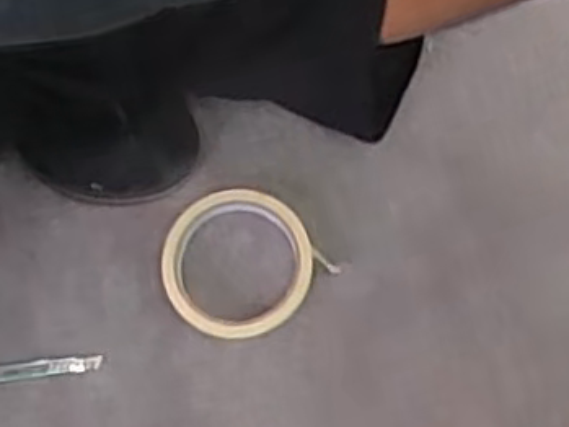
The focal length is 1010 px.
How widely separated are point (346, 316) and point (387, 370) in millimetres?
44

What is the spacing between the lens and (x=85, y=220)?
2.265 ft

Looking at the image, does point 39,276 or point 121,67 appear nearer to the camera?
point 121,67

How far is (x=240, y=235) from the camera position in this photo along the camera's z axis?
685mm

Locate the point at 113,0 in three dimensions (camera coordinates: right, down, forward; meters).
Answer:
(-0.073, -0.091, 0.434)

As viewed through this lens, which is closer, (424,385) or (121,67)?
(121,67)

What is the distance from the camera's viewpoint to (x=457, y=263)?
2.203 feet

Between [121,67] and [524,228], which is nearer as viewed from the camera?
[121,67]

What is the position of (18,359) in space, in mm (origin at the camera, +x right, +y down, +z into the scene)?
(-174, 96, 667)

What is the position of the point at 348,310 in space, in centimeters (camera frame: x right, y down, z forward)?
(4.2, 6.4, 67.1)

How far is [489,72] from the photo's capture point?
705 millimetres

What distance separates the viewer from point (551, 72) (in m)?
0.70

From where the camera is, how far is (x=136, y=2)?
1.441 ft

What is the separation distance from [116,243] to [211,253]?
0.213 feet

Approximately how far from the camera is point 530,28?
0.71 m

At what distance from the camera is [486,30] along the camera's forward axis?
0.71 meters

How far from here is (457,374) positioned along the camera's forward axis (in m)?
0.66

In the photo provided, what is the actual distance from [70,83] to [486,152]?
29.4 cm

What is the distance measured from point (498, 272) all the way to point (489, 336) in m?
0.04

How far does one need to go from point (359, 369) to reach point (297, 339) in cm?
4.5

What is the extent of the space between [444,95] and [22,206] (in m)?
0.30
